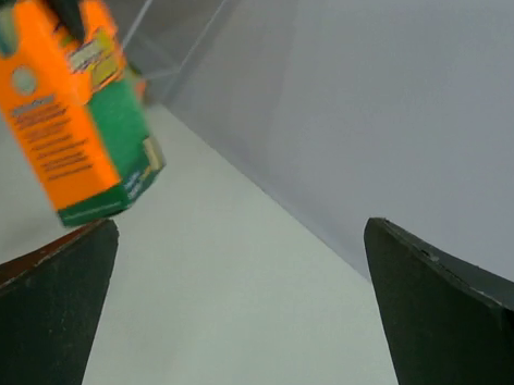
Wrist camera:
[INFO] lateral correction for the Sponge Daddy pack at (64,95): left
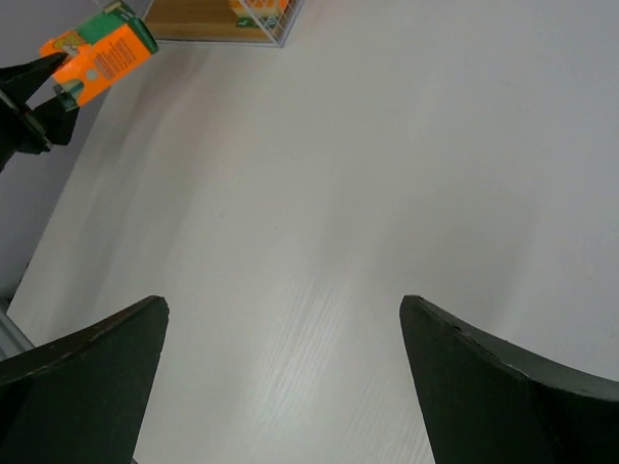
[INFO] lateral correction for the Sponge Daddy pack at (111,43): left
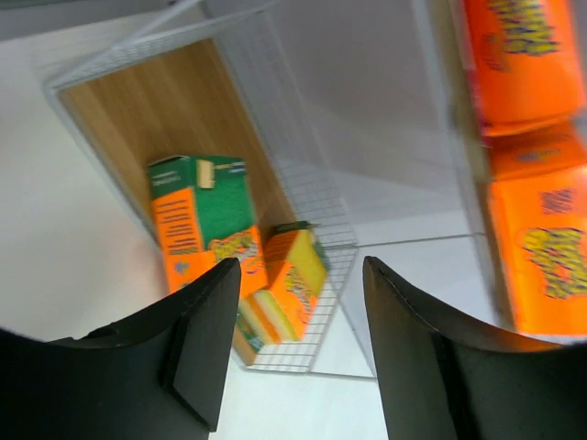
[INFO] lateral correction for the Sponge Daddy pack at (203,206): left
